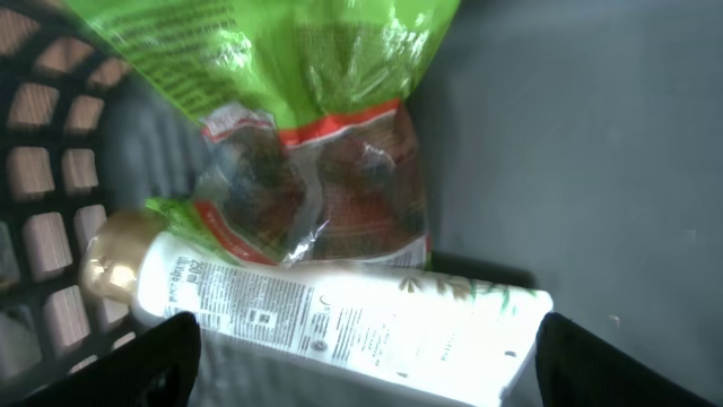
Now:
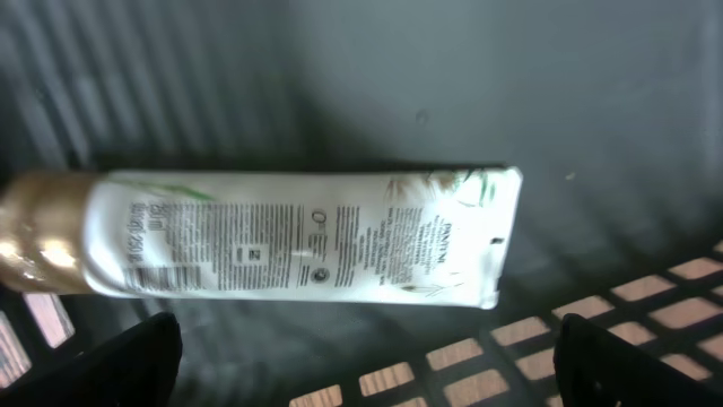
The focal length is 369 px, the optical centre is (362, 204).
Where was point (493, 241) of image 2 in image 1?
[506, 353]
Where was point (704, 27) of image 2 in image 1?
out of view
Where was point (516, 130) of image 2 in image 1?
[558, 244]
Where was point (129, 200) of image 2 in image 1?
[177, 253]
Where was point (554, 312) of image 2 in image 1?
out of view
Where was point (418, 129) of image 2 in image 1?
[450, 225]
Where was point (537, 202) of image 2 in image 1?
hidden
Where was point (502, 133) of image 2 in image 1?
[541, 244]
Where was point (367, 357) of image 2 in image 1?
out of view
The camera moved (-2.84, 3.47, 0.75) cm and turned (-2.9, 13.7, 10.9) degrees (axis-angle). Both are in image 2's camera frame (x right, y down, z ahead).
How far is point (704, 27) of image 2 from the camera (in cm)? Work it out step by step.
Match in image 1: out of view, so can't triangulate
Estimated depth ≈ 19.9 cm
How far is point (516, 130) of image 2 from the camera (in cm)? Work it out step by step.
Match in image 1: (558, 244)
Lens distortion: small
With the camera's turn undone = (558, 244) rotated by (2.9, -13.7, -10.9) degrees = (458, 196)
Disparity in y = 196 - 130 = 66 px
Pixels from centre = 196 - 204 = -8 px
Depth = (focal length * move down - pixels from centre * move ahead) / disparity = (369 * 3.47 - (-8) * 0.75) / 66 = (1280.43 - (-6)) / 66 = 1286.43 / 66 = 19.5 cm
